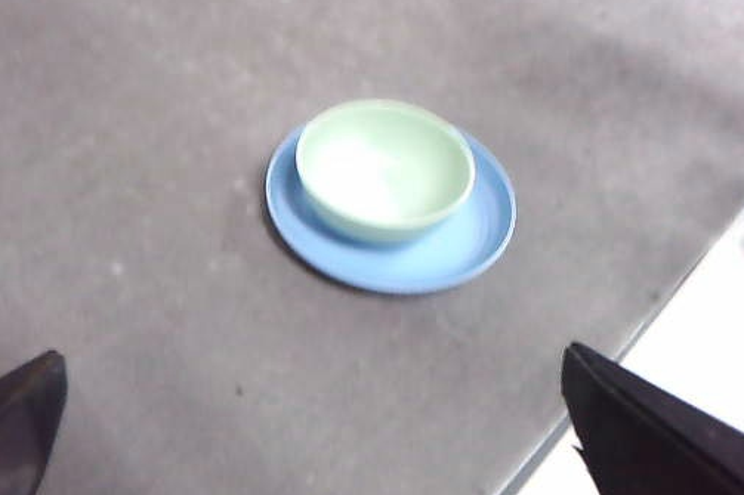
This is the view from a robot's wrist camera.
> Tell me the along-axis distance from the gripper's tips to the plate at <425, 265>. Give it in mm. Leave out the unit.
357
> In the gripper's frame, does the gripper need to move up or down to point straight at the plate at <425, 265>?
down
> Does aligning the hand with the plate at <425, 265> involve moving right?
Yes.
